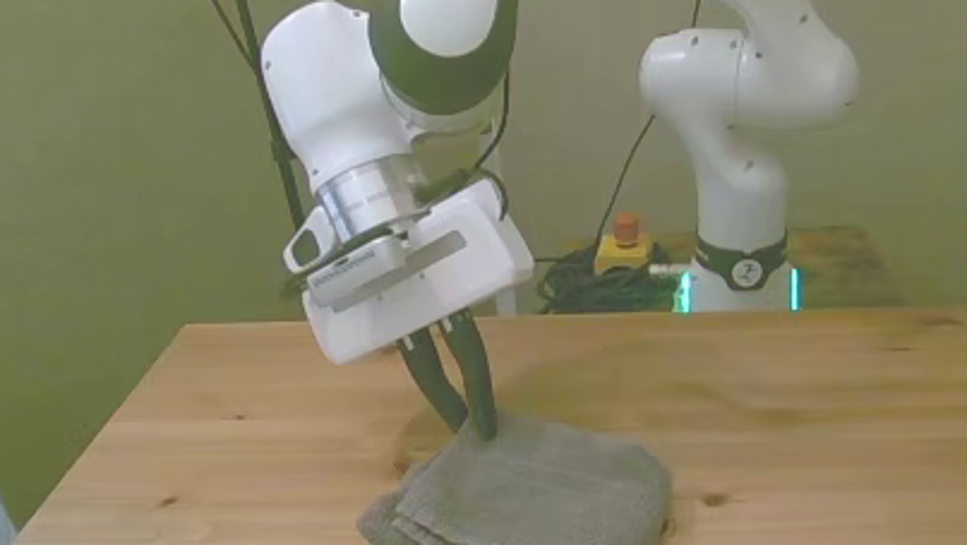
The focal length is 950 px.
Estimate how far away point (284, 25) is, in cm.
69.5
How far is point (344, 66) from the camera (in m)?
0.699
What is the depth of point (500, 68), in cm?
65.0
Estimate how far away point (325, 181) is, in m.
0.707
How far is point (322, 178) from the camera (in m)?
0.704
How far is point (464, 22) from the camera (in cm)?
62.7
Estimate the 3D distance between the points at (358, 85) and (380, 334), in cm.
18.9
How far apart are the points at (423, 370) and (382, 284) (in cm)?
7.5
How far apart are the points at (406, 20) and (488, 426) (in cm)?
30.0
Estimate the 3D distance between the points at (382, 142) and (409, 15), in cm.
11.2
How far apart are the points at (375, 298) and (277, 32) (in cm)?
20.6
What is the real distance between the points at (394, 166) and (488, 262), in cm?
10.3
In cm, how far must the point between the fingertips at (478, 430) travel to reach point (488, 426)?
2.1
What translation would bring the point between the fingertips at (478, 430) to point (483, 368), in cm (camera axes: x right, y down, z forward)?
0.6, -5.0, -1.6
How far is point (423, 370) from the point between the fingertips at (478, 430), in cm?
6.5
